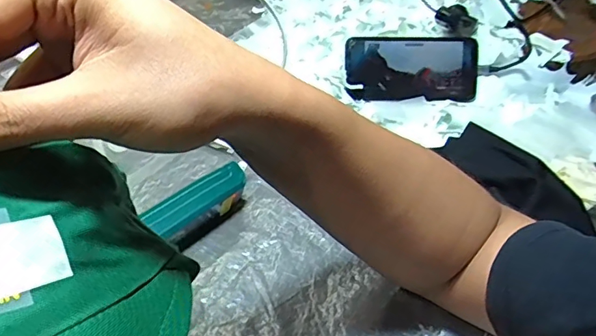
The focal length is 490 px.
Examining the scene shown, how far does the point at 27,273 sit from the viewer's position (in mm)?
170

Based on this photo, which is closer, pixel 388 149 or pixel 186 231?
pixel 388 149

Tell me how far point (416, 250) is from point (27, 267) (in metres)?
0.222

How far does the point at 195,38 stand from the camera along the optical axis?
0.641 feet

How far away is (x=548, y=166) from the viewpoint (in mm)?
497

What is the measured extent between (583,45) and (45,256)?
672mm

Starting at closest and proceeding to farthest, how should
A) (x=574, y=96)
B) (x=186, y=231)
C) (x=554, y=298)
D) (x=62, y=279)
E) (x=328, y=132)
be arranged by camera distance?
1. (x=62, y=279)
2. (x=328, y=132)
3. (x=554, y=298)
4. (x=186, y=231)
5. (x=574, y=96)

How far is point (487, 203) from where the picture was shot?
0.343 metres

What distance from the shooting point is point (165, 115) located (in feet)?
0.610

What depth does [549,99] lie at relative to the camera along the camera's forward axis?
589 mm

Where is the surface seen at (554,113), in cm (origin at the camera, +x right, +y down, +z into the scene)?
(29.9, -6.3, 56.8)

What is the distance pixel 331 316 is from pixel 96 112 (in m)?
0.264

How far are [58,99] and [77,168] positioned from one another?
0.041 m

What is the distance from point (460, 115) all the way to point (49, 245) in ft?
1.606

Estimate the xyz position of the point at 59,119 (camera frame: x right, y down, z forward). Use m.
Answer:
(-0.085, -0.017, 0.174)

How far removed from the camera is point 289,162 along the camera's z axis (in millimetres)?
252

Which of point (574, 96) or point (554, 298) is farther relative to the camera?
point (574, 96)

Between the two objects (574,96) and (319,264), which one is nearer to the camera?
(319,264)

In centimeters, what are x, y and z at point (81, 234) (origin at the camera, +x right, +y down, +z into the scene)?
(-8.4, 2.6, 18.9)

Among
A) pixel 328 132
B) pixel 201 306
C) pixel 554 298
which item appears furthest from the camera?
pixel 201 306

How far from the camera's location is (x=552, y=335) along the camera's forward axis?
0.281m

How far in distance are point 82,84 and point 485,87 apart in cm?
52.4

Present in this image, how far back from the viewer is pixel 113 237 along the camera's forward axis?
20.5 centimetres
